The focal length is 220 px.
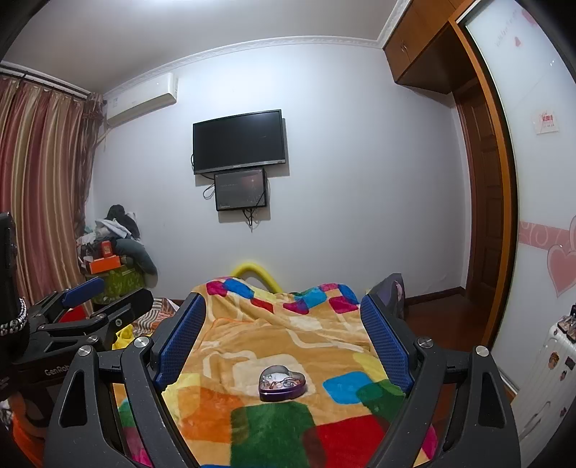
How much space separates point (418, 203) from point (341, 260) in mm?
831

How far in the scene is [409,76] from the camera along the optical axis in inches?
50.09

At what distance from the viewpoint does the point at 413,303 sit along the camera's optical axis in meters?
1.734

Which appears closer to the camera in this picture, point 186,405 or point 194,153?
point 186,405

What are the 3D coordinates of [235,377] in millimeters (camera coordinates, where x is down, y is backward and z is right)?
(327, -442, -106)

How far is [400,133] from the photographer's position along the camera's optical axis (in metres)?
1.522

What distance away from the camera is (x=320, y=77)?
4.902 feet

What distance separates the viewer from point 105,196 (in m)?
1.744

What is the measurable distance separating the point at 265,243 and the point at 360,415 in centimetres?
148.4

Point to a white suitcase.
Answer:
(547, 367)

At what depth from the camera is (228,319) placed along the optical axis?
0.796m

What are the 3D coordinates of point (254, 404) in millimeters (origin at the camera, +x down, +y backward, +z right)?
(335, -354, -52)

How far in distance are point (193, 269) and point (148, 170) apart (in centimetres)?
99.4

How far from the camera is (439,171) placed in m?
1.541

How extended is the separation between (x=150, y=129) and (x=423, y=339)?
2275 mm

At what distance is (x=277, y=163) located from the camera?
157.6 cm
